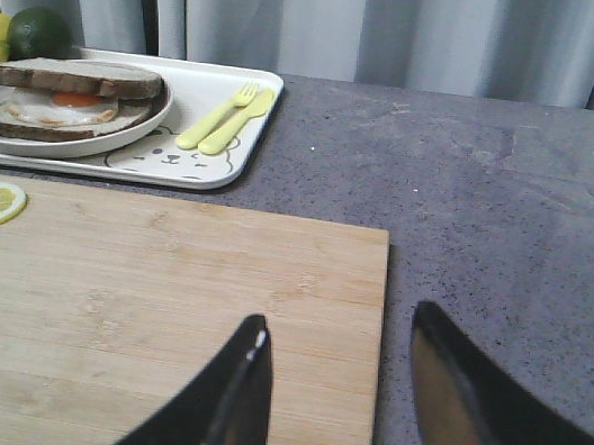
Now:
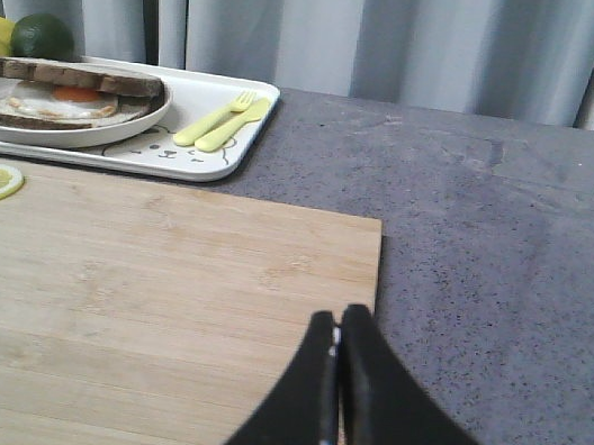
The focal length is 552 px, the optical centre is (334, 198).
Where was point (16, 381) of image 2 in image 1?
[27, 429]
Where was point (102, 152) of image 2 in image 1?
[105, 159]
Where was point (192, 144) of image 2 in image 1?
[196, 146]
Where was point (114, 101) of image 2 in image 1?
[114, 104]
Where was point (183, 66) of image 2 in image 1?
[184, 56]
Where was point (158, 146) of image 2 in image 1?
[161, 150]
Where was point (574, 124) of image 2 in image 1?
[587, 104]
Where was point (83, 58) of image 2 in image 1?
[82, 52]
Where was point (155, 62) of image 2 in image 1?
[156, 52]
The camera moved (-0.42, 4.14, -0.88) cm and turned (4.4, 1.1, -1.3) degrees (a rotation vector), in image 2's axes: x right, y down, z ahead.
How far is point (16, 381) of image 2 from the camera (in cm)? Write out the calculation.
Same point in image 1: (27, 429)
Lens distortion: small
Without the rotation = (27, 429) rotated by (-4.4, -1.1, 1.3) degrees = (-4, 476)
Shift in y = 476 - 381 = 95 px
Pixels from centre = 476 - 198 = 278 px
Depth = (focal length · move down - pixels from centre · move ahead) / shift = (552 · 4.14 - 278 · (-0.88)) / 95 = (2285.28 - (-244.64)) / 95 = 2529.92 / 95 = 26.6 cm
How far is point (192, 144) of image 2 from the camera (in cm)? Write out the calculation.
Same point in image 1: (196, 146)
Lens distortion: small
Without the rotation = (196, 146) rotated by (-4.4, -1.1, 1.3) degrees = (186, 185)
Shift in y = 185 - 144 = 41 px
Pixels from centre = 185 - 198 = -13 px
Depth = (focal length · move down - pixels from centre · move ahead) / shift = (552 · 4.14 - (-13) · (-0.88)) / 41 = (2285.28 - 11.44) / 41 = 2273.84 / 41 = 55.5 cm
